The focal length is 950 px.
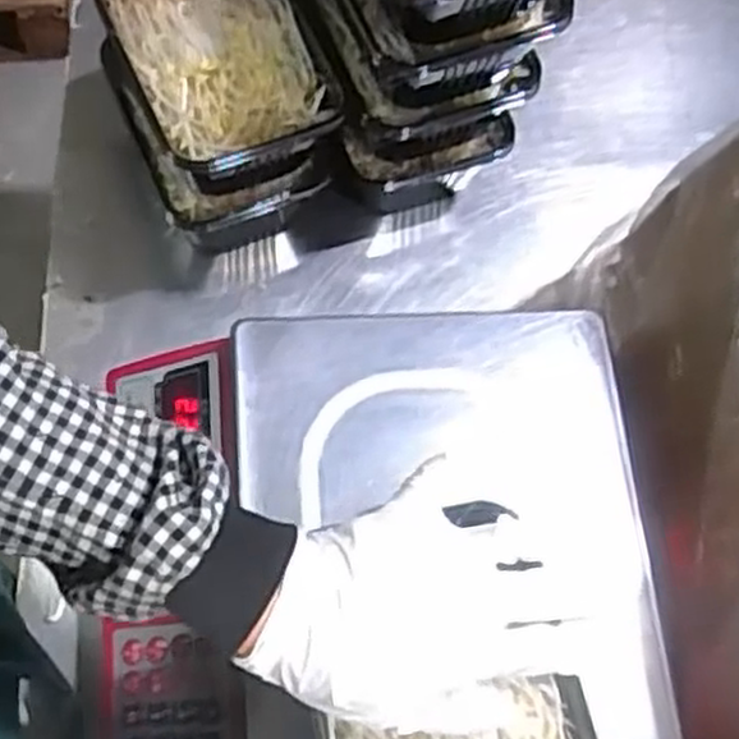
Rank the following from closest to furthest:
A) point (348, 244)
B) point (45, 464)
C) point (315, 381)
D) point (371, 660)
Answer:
point (45, 464), point (371, 660), point (315, 381), point (348, 244)

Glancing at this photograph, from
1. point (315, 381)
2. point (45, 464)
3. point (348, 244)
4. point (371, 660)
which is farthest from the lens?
point (348, 244)

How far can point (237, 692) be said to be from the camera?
1.672 feet

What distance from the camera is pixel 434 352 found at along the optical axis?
22.94 inches

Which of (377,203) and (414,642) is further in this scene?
(377,203)

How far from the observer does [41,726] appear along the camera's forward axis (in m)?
0.510

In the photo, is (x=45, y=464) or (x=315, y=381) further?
(x=315, y=381)

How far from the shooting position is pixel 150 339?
682 mm

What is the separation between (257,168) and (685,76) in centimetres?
37.4

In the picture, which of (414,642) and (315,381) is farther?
(315,381)

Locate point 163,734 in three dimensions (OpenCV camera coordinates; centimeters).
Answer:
(-11.7, 20.5, 51.8)

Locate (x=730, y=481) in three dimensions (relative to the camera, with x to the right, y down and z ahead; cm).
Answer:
(17.7, 5.8, 51.7)

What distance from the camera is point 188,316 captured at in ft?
2.259

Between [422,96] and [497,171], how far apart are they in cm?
14.8

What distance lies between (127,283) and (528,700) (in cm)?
40.7

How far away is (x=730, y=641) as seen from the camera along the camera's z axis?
1.652 feet

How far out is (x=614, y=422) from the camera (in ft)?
1.897

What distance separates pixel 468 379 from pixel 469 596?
6.74 inches

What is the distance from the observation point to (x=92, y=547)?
1.207 ft

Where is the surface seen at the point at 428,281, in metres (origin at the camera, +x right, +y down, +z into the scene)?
(0.039, -0.064, 0.727)

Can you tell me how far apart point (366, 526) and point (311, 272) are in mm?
312

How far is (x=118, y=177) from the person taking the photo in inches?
28.29

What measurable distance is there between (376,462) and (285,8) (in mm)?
311
